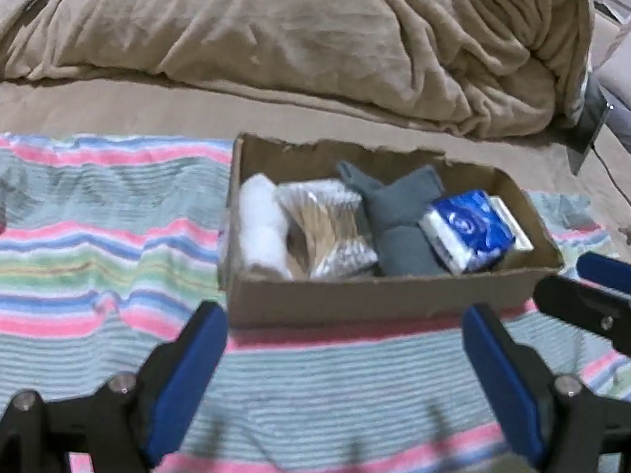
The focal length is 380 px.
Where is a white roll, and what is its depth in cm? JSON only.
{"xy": [259, 224], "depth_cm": 24.1}
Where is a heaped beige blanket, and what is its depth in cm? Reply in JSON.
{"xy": [284, 1], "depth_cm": 41.1}
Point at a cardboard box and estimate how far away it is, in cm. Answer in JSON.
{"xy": [375, 304], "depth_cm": 23.2}
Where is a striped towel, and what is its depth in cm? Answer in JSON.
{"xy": [39, 258], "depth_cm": 21.2}
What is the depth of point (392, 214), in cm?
28.0
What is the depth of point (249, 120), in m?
0.43
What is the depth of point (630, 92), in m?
1.07
